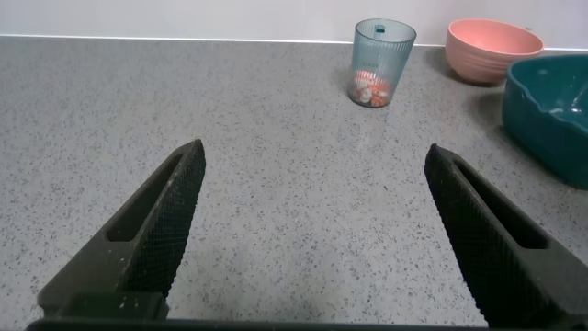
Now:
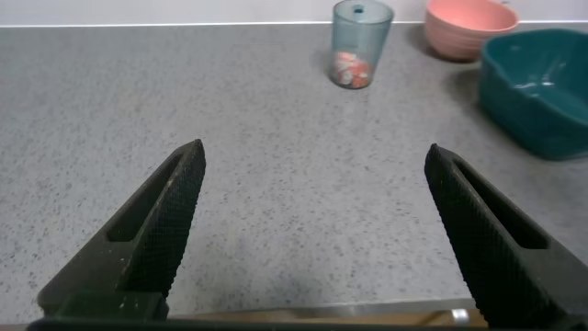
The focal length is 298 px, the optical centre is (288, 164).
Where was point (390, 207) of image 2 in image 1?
[410, 229]
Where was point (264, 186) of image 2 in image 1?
[278, 200]
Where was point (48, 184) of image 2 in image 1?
[61, 187]
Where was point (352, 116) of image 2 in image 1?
[370, 134]
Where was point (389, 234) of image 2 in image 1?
[408, 259]
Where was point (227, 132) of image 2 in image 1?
[242, 145]
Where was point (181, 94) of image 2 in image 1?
[199, 105]
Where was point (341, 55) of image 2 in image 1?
[360, 74]
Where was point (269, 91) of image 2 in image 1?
[287, 106]
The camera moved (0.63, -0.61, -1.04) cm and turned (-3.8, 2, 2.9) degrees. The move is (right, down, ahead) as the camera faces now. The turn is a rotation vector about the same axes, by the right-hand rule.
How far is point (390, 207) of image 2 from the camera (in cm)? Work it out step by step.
Match in image 1: (410, 229)
Lens distortion: small
Corrected for the turn = (410, 229) rotated by (3.8, -2, -2.9) degrees = (399, 202)
Shift in x = 399 - 390 = 9 px, too small to triangulate
Depth ≈ 33.1 cm
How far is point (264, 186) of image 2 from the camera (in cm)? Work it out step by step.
Match in image 1: (278, 200)
Lens distortion: small
Corrected for the turn = (278, 200) rotated by (3.8, -2, -2.9) degrees = (269, 181)
Shift in x = 269 - 264 = 5 px, too small to triangulate
Depth ≈ 34.6 cm
